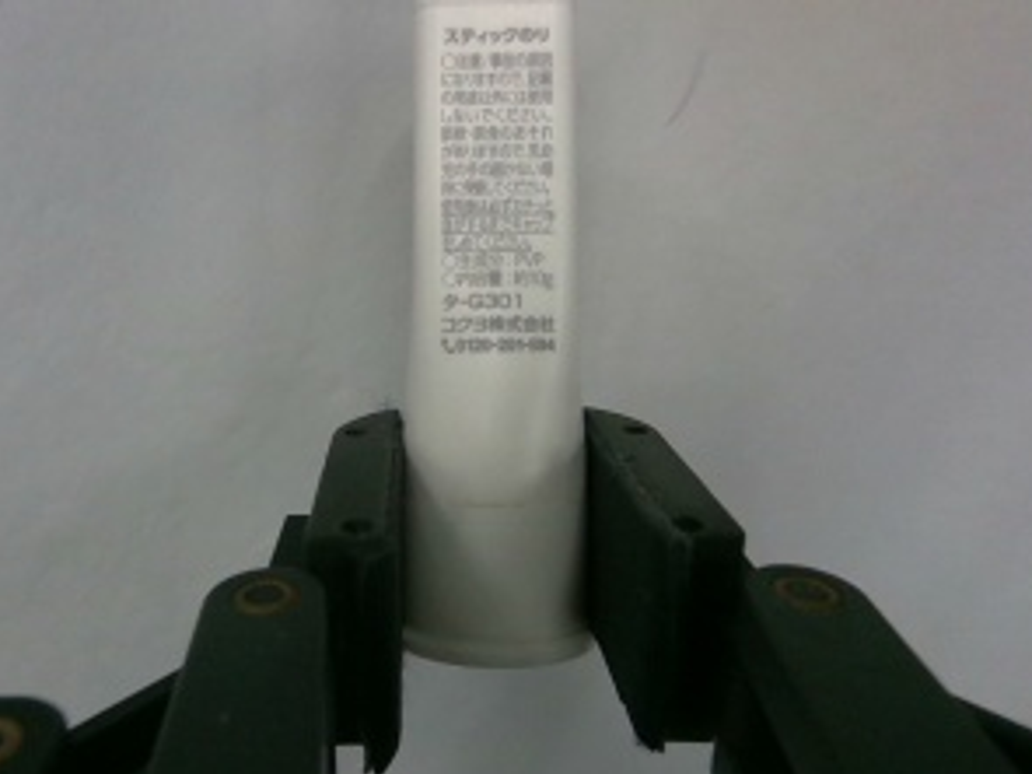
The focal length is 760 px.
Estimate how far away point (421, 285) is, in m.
0.080
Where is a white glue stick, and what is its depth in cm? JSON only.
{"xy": [491, 376], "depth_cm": 7.8}
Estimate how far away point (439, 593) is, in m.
0.081
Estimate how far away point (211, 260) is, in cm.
12.2
